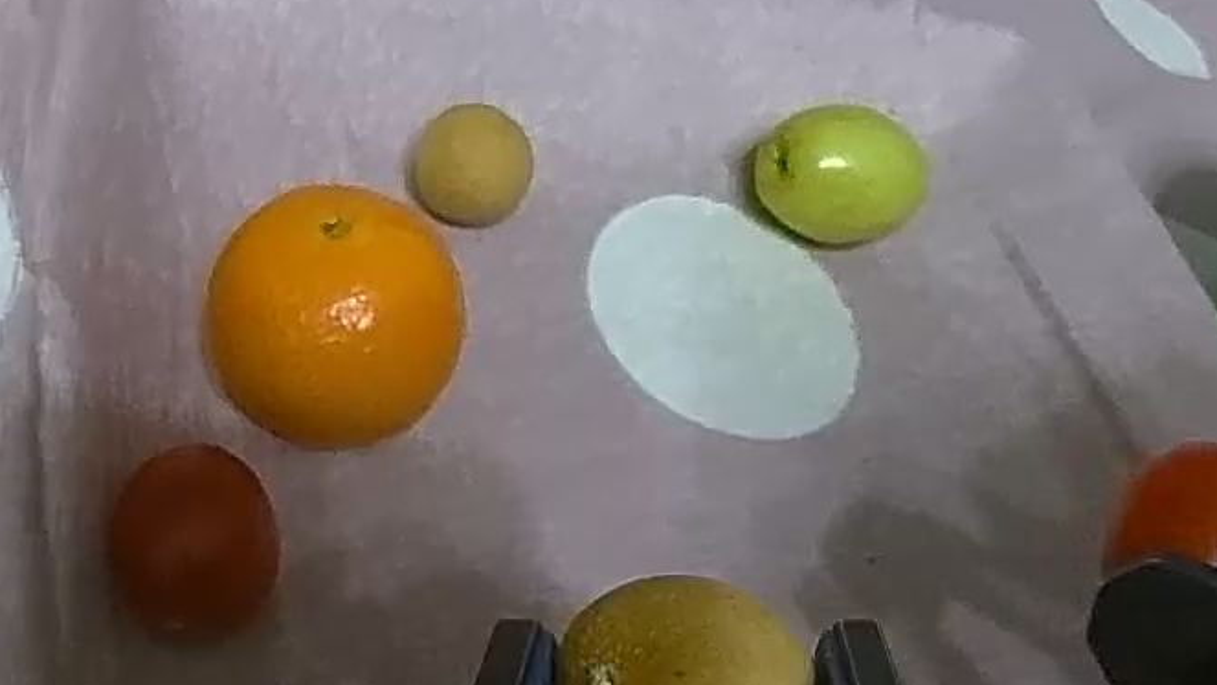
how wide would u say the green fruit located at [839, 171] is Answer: It's about 4.5 centimeters across.
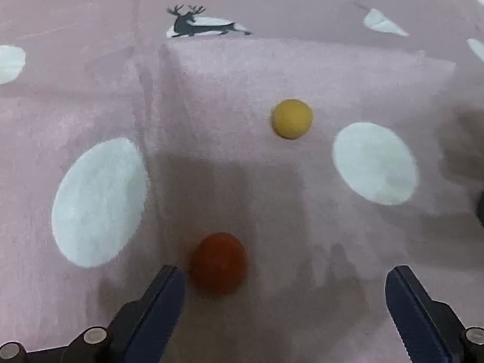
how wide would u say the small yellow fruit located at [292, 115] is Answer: It's about 2.7 centimeters across.
